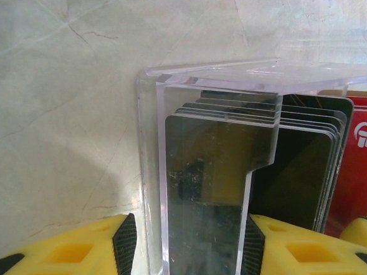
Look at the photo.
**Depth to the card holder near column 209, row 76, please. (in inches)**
Approx. 4.1 inches.

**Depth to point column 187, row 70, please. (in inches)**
Approx. 4.0 inches.

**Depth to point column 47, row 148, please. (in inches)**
Approx. 3.0 inches.

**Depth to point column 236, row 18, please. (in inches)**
Approx. 4.4 inches.

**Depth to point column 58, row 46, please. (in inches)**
Approx. 2.7 inches.

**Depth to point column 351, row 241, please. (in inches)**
Approx. 3.9 inches.

